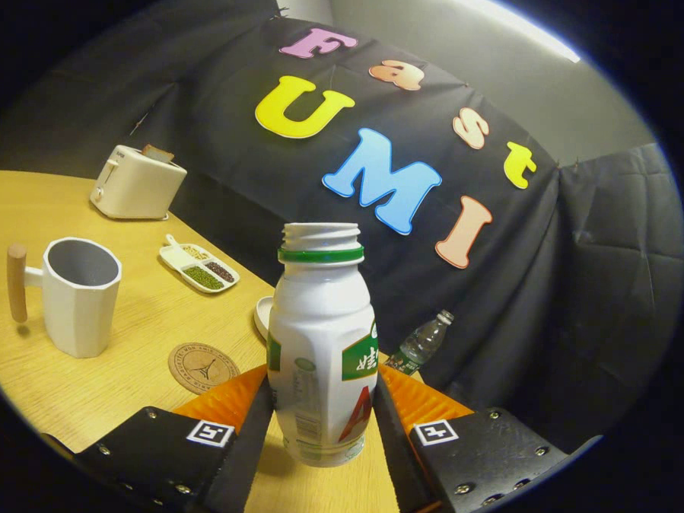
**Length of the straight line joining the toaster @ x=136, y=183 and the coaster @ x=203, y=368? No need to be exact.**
About 50 cm.

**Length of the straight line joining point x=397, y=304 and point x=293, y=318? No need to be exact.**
About 79 cm.

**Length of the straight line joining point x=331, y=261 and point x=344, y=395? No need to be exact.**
About 7 cm.

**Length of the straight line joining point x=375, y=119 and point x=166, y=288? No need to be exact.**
About 91 cm.

